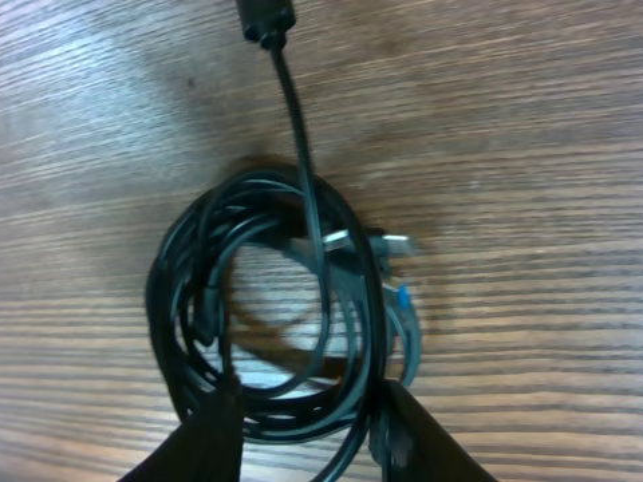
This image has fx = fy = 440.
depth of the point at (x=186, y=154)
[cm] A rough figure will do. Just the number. 17
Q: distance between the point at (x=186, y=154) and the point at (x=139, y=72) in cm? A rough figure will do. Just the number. 4
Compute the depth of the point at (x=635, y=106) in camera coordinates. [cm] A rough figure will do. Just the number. 12
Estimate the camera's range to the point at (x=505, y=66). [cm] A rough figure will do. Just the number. 13
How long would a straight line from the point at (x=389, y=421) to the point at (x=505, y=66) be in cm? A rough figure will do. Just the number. 11
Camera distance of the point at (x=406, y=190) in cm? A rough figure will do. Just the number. 15
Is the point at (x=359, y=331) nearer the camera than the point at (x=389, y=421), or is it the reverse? point at (x=389, y=421)
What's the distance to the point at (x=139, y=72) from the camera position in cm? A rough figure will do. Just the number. 17
